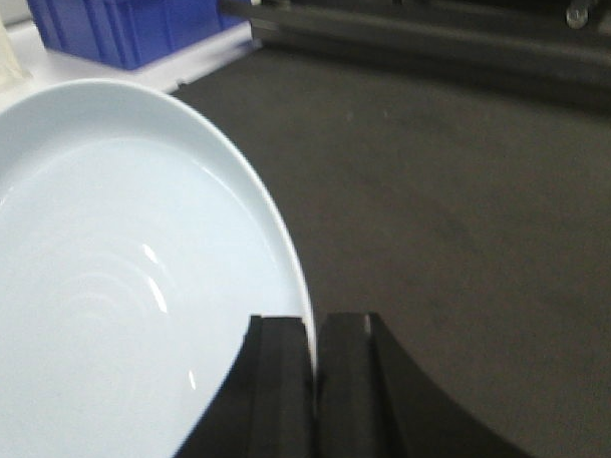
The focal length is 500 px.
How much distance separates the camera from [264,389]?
9.3 centimetres

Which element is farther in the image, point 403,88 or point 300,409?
point 403,88

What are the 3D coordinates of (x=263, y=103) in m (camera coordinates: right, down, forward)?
(-0.074, -0.222, 0.871)

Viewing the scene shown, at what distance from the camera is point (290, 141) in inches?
30.05

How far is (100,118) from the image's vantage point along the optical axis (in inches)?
7.30

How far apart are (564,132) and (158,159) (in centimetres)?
73.3

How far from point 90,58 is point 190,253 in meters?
1.099

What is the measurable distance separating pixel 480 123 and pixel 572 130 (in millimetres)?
135

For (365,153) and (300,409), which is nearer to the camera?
(300,409)

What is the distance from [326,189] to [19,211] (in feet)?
1.593

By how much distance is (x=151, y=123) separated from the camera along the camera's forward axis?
0.178 metres

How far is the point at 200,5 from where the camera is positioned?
114.7 cm

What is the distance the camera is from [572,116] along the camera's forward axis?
0.789 meters

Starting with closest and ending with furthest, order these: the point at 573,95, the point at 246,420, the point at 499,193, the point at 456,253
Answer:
1. the point at 246,420
2. the point at 456,253
3. the point at 499,193
4. the point at 573,95

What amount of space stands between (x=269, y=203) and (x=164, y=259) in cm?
4.8

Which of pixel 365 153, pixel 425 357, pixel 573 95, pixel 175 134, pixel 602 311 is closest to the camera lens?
pixel 175 134

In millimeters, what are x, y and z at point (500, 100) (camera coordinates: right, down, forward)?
(331, -219, 840)

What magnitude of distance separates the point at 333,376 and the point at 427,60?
91.6cm

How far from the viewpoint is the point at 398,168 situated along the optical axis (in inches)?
27.20

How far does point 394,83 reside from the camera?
911 millimetres

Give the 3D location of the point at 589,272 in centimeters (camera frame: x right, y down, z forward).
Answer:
(30.1, 4.6, 53.1)

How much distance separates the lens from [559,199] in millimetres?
627

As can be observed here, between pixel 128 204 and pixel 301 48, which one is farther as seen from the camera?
pixel 301 48
